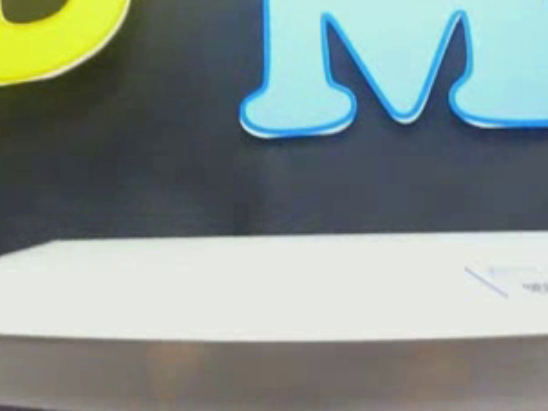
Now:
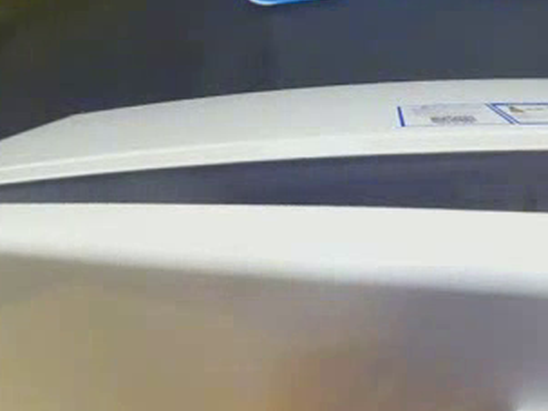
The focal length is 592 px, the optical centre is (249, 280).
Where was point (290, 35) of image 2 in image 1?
[285, 171]
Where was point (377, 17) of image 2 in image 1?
[376, 156]
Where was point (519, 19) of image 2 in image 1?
[521, 162]
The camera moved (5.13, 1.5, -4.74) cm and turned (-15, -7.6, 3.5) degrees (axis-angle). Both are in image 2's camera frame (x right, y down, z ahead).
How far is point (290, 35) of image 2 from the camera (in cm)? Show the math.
In image 1: (285, 171)
Lens distortion: too large to triangulate
Estimated depth ≈ 54.8 cm
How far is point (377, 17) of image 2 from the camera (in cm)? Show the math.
In image 1: (376, 156)
Lens distortion: too large to triangulate
Estimated depth ≈ 51.2 cm
